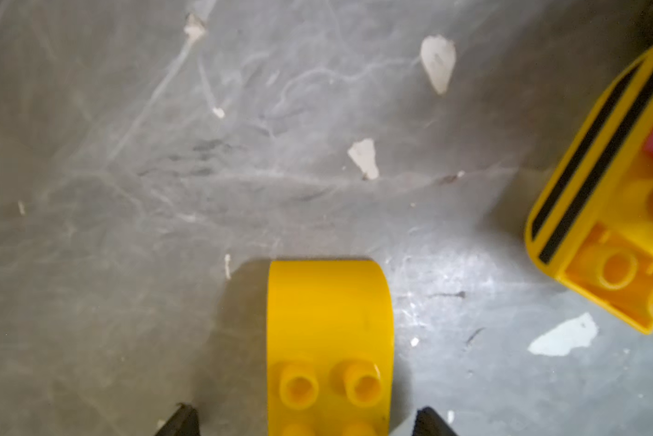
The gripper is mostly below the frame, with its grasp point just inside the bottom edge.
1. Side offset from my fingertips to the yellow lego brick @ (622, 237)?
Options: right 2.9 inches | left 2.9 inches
right 2.9 inches
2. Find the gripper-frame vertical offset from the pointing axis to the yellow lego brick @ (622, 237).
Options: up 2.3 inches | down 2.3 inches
up 2.3 inches
